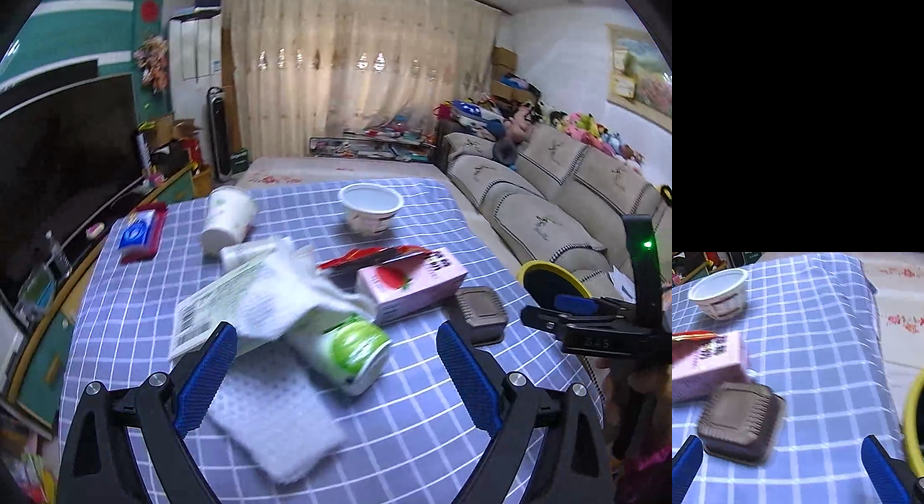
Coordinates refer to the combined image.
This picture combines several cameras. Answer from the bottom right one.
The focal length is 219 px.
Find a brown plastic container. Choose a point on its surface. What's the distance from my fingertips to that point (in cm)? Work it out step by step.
Where the fingertips would meet: at (783, 440), depth ≈ 12.9 cm
Brown plastic container: at (741, 421), depth ≈ 15.9 cm
Forward = object depth - fingertip depth = 15.9 - 12.9 = 3.0 cm
Right of the fingertips ≈ -3.1 cm
Down from the fingertips ≈ -0.6 cm
Straight-line distance = sqrt(forward^2 + right^2 + down^2) = sqrt(3.0^2 + (-3.1)^2 + (-0.6)^2) = 4.4 cm
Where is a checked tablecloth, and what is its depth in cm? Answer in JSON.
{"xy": [801, 333], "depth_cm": 25.2}
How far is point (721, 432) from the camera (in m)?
0.156
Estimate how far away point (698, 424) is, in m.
0.164
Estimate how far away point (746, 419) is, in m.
0.159
